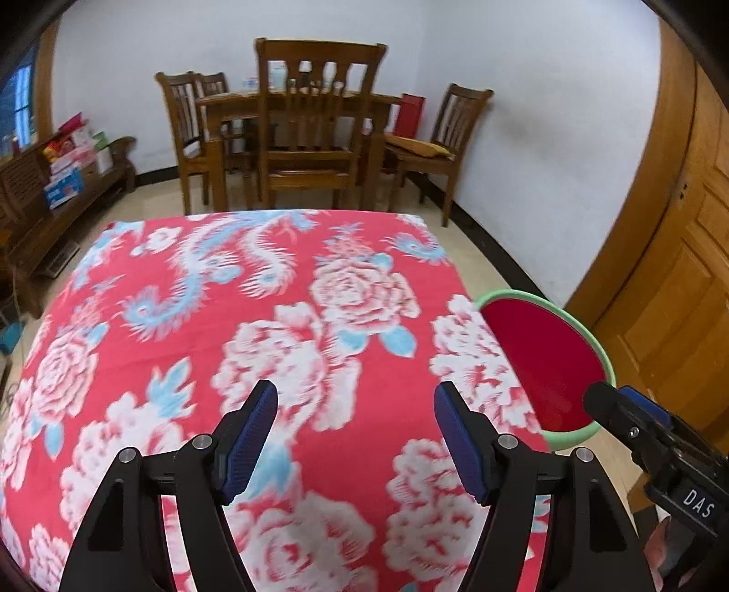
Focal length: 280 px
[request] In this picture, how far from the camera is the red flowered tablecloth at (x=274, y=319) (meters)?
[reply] 0.261
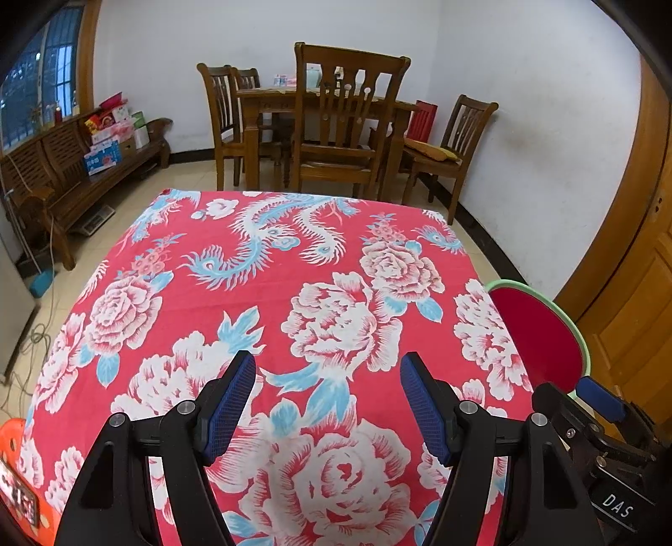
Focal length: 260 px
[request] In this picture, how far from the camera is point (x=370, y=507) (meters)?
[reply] 0.137
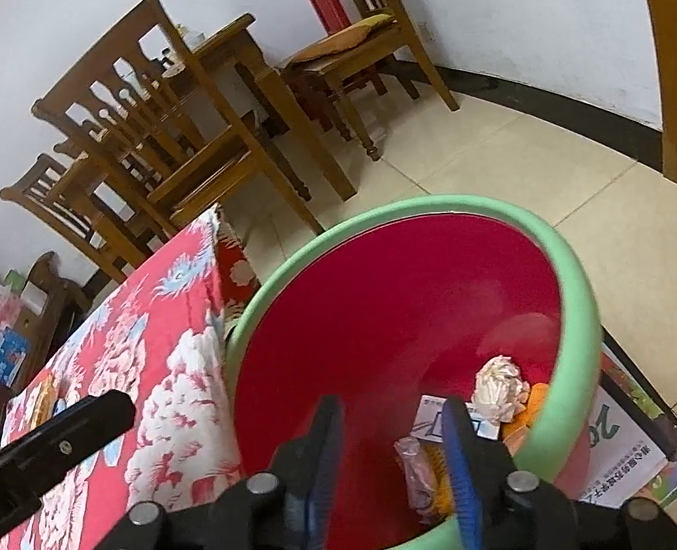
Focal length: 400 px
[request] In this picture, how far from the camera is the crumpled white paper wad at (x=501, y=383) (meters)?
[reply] 0.350
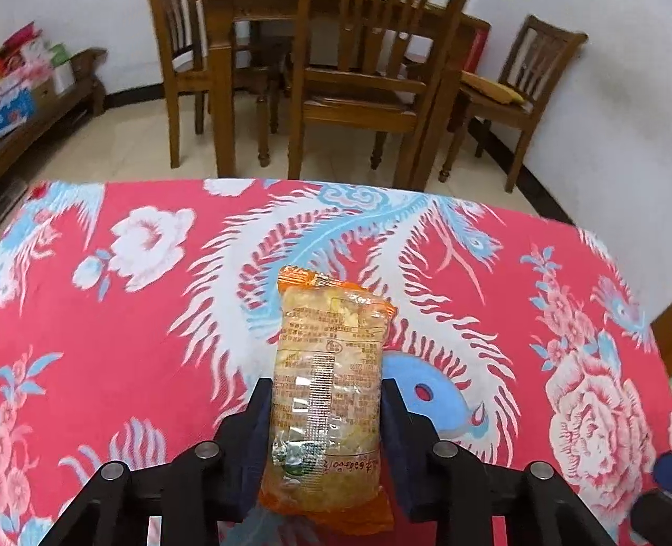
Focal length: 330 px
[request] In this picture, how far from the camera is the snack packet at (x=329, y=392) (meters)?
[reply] 0.106
